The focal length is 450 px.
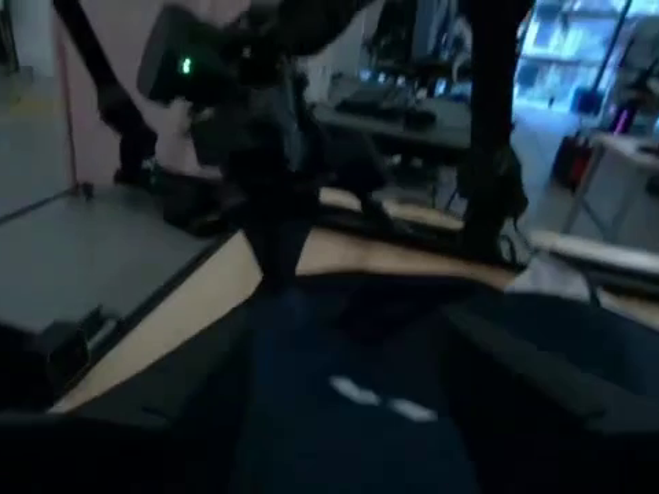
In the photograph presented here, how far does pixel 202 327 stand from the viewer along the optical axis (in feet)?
1.56

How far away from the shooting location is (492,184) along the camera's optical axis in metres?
0.62

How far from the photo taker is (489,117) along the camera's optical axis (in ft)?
1.90

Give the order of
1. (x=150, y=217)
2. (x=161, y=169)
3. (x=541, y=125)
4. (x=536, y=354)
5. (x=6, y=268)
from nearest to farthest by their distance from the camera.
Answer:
(x=536, y=354) < (x=161, y=169) < (x=6, y=268) < (x=150, y=217) < (x=541, y=125)

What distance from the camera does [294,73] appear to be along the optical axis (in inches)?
15.14

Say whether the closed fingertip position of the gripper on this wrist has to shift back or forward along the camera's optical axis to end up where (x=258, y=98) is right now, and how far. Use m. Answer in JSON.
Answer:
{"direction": "forward", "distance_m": 0.194}

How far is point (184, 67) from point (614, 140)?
9.272 feet

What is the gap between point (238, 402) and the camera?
8.9cm

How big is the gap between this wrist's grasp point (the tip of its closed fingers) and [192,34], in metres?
0.30

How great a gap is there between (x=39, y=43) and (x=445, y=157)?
16.733ft

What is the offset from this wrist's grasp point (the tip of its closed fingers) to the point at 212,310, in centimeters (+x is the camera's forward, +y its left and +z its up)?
(39.2, 13.7, -5.4)

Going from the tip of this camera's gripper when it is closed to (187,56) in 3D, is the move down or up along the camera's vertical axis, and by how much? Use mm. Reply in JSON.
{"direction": "up", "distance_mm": 161}

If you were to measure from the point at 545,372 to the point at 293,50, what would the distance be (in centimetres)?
35.2

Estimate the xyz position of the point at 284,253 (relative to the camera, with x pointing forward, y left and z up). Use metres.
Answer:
(0.341, 0.035, -0.005)

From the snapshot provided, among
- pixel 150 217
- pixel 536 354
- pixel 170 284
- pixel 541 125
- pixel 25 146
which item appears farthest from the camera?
pixel 541 125

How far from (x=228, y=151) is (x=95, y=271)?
1.88 m

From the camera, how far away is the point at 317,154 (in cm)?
34.8

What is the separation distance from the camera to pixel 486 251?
2.224 feet

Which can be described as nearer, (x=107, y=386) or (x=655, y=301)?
(x=107, y=386)

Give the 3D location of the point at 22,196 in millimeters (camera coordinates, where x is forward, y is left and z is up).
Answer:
(2448, 1778, 291)

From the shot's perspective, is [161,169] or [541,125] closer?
[161,169]

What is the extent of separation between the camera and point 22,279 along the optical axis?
1802 millimetres

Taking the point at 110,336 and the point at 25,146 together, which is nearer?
the point at 110,336

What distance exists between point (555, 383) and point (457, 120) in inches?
45.09

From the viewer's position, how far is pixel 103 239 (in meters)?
2.17

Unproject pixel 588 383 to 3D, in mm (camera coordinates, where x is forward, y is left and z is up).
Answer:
(69, -39, -21)

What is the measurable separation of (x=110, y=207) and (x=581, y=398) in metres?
2.77
